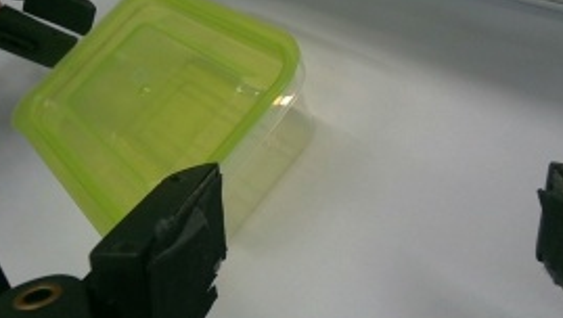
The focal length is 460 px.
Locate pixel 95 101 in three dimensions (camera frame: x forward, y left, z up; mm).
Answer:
(260, 99, 31)

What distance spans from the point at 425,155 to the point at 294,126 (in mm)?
73

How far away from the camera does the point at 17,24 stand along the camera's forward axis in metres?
0.27

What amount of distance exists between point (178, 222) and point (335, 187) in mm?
135

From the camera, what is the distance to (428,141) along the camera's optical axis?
0.20 m

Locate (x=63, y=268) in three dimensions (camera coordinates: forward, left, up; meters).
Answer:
(0.263, 0.116, -0.060)

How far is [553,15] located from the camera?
0.643ft

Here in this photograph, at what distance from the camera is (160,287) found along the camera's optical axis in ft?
0.23

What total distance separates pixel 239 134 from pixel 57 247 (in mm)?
145

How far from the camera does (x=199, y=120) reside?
0.26m

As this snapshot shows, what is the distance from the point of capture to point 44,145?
0.793 ft

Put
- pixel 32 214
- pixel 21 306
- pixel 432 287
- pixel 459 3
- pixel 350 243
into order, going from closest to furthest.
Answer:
pixel 21 306, pixel 432 287, pixel 350 243, pixel 459 3, pixel 32 214

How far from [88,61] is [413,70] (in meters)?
0.17

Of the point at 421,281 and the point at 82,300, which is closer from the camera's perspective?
the point at 82,300

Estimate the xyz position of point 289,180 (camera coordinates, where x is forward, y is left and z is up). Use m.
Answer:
(0.222, -0.005, -0.011)

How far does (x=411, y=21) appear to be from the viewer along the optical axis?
9.25 inches

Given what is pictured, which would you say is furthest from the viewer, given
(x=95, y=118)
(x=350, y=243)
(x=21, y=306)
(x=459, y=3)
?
(x=95, y=118)

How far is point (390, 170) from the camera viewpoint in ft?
0.65

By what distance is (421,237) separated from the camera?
17.8cm

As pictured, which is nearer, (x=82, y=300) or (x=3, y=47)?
(x=82, y=300)

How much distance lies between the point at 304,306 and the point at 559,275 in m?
0.12

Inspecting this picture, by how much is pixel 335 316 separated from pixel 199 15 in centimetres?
16.5

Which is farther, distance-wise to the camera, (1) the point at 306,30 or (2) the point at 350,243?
(1) the point at 306,30
